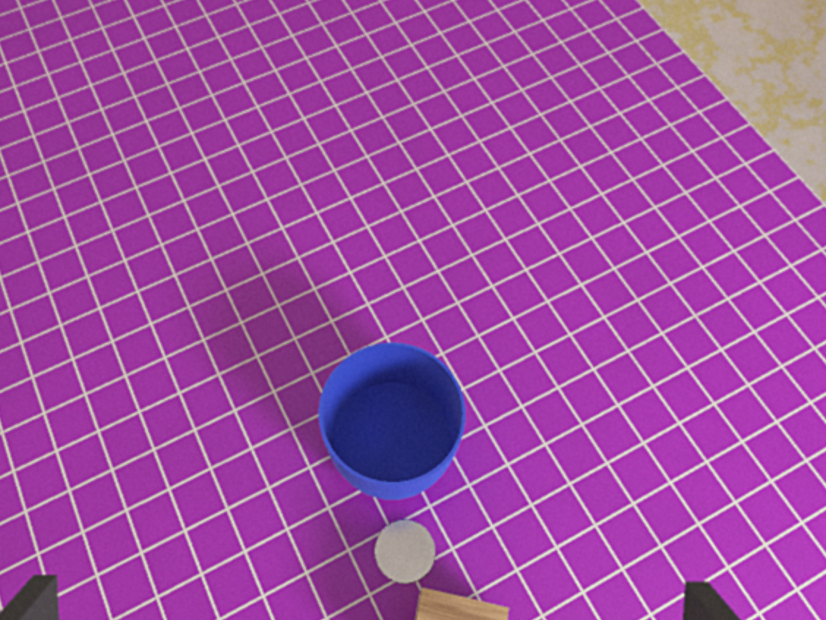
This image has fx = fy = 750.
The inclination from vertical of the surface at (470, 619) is 90 degrees.
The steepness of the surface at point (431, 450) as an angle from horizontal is 0 degrees.
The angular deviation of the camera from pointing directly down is 24 degrees.
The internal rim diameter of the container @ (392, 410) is 48 mm.
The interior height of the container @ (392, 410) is 36 mm.
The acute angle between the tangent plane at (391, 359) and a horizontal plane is 88 degrees.
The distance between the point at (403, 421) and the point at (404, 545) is 46 mm.
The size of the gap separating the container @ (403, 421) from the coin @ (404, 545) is 7 mm.
